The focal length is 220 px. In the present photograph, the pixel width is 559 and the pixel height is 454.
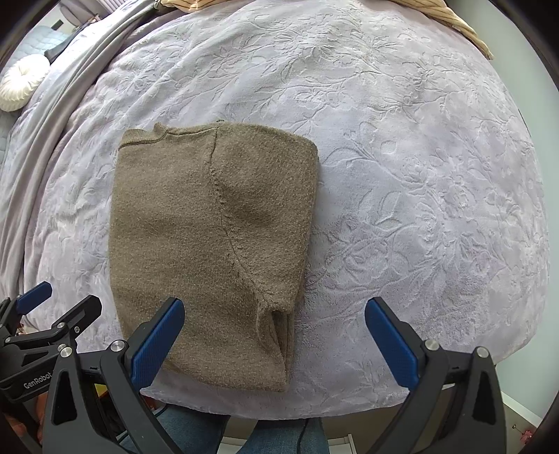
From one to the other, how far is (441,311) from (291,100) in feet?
0.952

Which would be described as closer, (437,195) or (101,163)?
(437,195)

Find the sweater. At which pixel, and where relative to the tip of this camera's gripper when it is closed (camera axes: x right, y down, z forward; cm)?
(209, 238), offset (-5.6, -3.7, 4.5)

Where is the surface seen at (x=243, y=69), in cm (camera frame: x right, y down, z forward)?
(-4.3, -22.9, 22.2)

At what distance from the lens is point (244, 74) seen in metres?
0.221

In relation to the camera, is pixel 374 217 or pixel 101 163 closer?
pixel 374 217

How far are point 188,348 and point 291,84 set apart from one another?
0.998 ft

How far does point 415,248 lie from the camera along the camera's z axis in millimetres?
179

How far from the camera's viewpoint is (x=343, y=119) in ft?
0.663

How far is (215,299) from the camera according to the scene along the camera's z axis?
0.552ft

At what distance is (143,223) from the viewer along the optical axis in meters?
0.180

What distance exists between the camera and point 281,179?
0.175 metres

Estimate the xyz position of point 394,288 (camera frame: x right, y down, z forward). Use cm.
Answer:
(11.5, 4.9, 17.9)

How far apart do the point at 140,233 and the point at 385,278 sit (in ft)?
0.783

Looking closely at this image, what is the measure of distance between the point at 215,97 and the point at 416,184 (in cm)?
26.0

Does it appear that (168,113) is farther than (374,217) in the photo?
Yes

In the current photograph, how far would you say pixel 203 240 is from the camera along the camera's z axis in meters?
0.174

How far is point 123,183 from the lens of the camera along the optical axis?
0.188 meters
